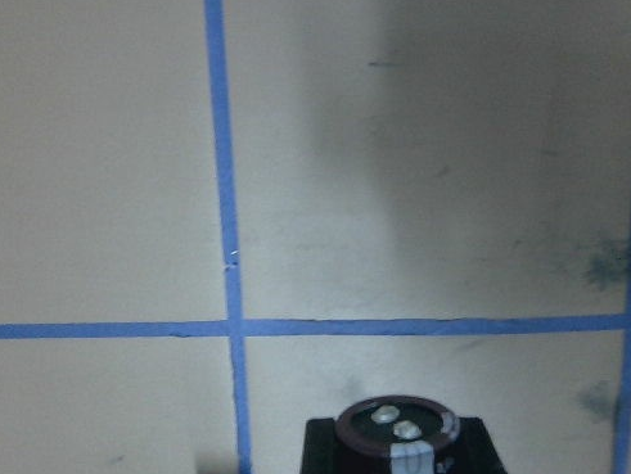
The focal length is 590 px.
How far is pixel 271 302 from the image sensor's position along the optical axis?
0.368 m

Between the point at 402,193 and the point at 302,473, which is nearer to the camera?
the point at 302,473

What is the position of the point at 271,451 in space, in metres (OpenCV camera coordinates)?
(-0.028, 0.140, 0.391)

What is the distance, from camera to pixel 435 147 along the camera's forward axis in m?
0.339

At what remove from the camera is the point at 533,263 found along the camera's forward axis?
1.142 ft

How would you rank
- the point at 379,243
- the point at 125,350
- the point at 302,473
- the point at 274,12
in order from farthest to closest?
the point at 125,350
the point at 379,243
the point at 274,12
the point at 302,473

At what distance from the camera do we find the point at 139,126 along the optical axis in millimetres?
351

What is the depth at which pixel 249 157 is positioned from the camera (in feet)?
1.147

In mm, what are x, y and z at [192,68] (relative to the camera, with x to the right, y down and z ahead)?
(-70, -95, 341)

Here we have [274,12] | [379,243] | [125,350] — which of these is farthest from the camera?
[125,350]

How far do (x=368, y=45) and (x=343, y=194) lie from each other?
0.279ft

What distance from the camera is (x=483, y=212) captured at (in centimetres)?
34.5

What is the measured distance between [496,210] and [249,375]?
0.184 metres

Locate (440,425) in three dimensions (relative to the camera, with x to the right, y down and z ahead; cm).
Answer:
(3.2, 4.8, 14.9)

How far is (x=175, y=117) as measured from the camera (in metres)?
0.348

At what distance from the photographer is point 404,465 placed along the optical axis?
0.448 ft

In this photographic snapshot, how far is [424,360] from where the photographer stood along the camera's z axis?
1.206 ft

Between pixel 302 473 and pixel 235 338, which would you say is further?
pixel 235 338

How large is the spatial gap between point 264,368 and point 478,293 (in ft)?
0.465

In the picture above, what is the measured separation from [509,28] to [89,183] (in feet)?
0.846

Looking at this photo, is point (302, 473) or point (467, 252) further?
point (467, 252)

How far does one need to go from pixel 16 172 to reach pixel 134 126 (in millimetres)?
79

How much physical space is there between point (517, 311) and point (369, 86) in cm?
16.1
